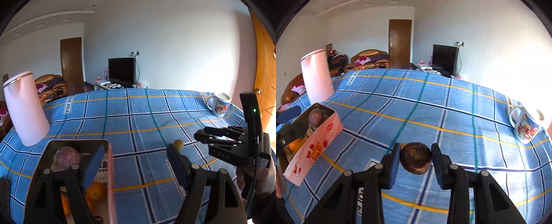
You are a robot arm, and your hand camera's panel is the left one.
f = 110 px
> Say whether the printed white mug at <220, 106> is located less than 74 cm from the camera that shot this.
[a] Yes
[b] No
a
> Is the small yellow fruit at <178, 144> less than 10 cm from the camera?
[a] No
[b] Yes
a
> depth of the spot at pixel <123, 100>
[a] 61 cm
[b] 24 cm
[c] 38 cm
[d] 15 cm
c
